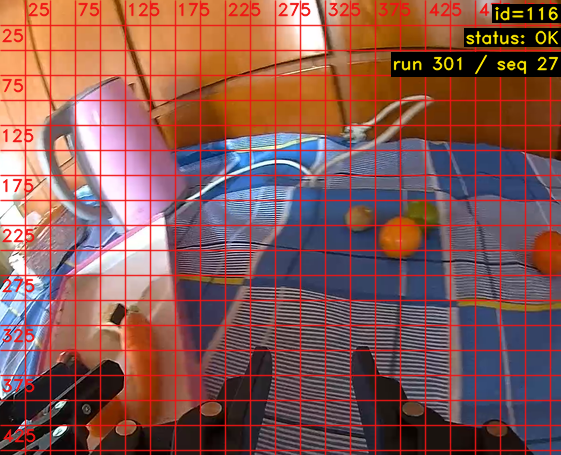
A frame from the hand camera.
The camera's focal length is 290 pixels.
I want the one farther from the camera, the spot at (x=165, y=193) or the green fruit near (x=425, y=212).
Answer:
The spot at (x=165, y=193).
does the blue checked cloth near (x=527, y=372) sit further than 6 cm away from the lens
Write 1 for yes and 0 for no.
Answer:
1
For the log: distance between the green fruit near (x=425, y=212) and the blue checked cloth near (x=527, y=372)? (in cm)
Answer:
16 cm.
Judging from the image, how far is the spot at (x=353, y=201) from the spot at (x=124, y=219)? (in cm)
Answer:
33 cm.
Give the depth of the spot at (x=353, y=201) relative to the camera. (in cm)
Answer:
31 cm.
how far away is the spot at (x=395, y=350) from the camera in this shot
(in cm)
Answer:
16 cm.
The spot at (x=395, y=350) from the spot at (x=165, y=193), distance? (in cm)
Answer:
37 cm.
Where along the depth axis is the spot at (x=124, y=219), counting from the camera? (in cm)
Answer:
39 cm.
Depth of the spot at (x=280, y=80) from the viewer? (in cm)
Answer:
44 cm.
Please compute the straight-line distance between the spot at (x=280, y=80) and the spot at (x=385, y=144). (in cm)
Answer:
20 cm.
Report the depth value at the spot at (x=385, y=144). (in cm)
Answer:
39 cm.
